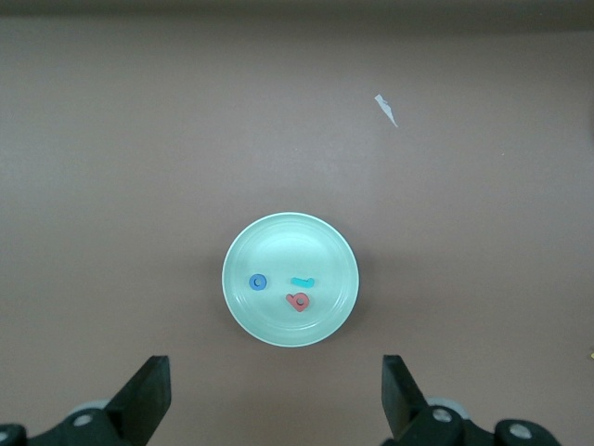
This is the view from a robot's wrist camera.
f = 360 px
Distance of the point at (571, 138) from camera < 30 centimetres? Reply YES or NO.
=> NO.
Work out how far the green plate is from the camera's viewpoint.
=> 53.7 centimetres.
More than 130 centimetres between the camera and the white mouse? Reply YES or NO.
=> Not in this picture.
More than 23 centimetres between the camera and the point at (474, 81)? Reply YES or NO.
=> YES.
